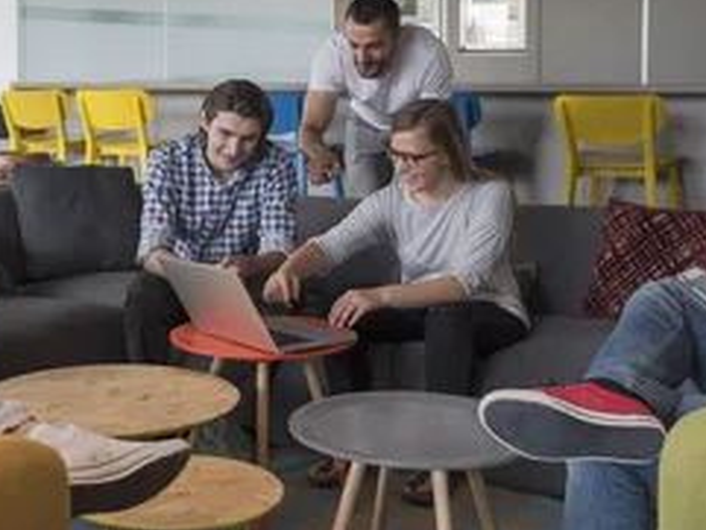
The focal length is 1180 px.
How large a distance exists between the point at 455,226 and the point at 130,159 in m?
3.87

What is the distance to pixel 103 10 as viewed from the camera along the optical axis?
8.63m

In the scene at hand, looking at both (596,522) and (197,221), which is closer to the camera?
(596,522)

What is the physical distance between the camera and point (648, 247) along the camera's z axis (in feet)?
11.1

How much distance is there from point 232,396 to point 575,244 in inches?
58.5

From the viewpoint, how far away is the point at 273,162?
3.40 meters

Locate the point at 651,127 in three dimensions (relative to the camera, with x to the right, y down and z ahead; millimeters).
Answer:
(1245, -583, 5022)

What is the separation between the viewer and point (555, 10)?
23.9 feet

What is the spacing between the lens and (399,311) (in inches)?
119

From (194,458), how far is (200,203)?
140 centimetres

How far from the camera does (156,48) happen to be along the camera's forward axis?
857 cm

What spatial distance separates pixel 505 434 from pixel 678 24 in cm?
566

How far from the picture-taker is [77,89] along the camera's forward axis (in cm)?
671

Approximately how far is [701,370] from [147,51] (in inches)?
271

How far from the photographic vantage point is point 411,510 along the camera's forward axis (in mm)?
2946

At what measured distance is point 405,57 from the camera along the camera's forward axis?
13.6ft

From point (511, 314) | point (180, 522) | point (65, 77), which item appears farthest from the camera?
point (65, 77)

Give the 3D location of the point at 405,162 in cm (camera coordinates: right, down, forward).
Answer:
(13, -27, 304)

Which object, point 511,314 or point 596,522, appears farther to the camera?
point 511,314

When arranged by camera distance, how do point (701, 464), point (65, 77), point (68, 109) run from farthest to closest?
point (65, 77)
point (68, 109)
point (701, 464)

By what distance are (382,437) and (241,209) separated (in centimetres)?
142

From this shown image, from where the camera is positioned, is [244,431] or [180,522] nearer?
[180,522]

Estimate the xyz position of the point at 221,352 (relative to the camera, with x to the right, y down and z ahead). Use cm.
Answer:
(-30, 20, 271)
